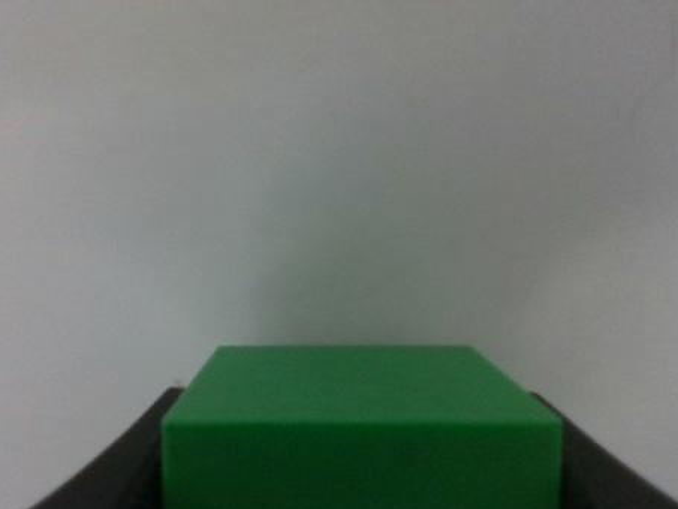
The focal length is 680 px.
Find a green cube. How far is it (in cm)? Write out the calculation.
Position in the image: (361, 442)
Endpoints: (163, 443), (560, 443)
Size in pixels = 560 - 163 = 397 px
Real size ≈ 5.4 cm
Distance from the camera = focal length × real size / size in pixels = 680 × 5.4 / 397 = 9.2 cm
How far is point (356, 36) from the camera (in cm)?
14.2
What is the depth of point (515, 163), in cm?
14.6
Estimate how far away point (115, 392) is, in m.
0.150
